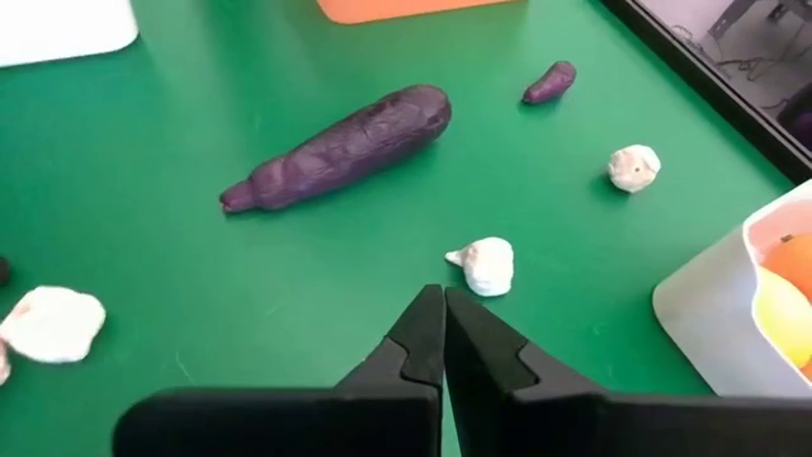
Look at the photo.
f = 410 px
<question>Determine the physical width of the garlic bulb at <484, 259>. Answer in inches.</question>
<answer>1 inch</answer>
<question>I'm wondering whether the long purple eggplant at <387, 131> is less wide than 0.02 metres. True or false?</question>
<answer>false</answer>
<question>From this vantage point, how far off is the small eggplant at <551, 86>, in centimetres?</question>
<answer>34 centimetres</answer>
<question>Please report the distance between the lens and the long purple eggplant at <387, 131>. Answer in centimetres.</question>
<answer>26 centimetres</answer>
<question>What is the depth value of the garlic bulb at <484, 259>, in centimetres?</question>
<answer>23 centimetres</answer>
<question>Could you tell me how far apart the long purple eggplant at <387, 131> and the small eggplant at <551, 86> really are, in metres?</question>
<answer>0.17 metres</answer>
